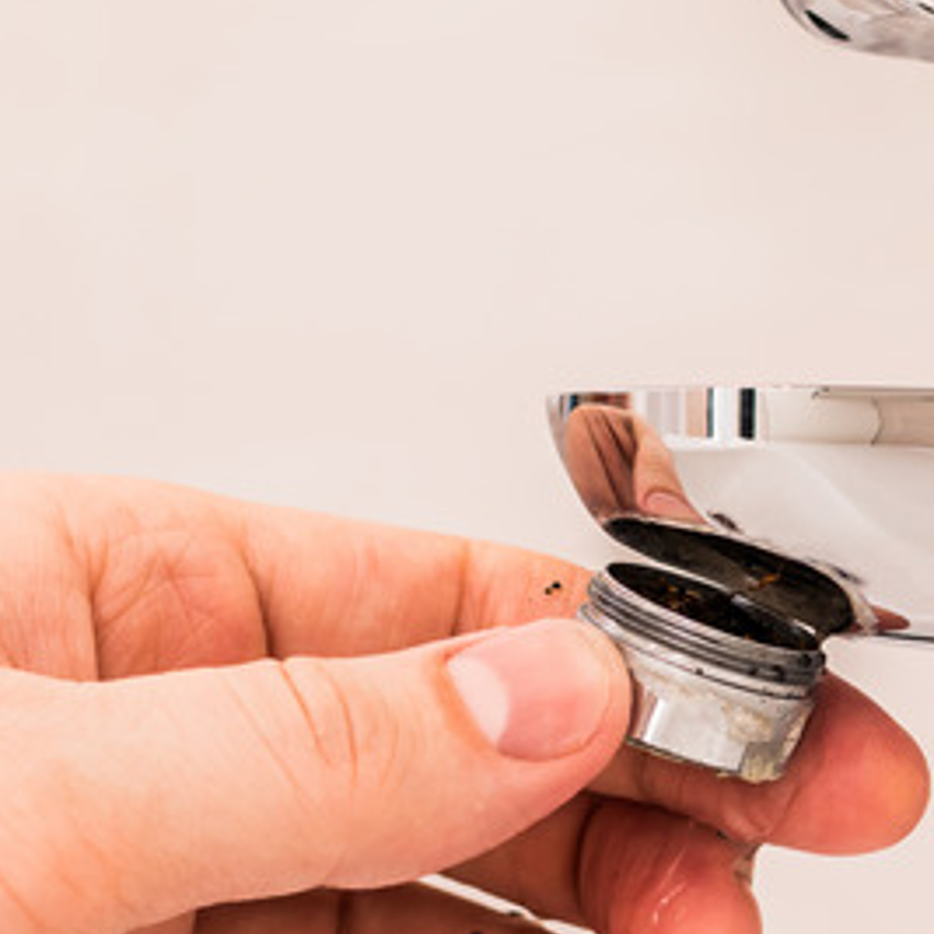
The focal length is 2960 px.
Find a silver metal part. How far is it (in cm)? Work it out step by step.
Pixel: (708, 669)
Endpoints: (596, 575), (792, 743)
Apparent size = sqrt((792 - 596)**2 + (743 - 575)**2) = 258 px
Actual size ~ 2.4 cm
Depth = focal length * actual size / apparent size = 2960 * 2.4 / 258 = 27.5 cm
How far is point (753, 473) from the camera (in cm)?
25.2
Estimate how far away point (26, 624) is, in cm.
33.0
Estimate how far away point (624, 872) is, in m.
0.359
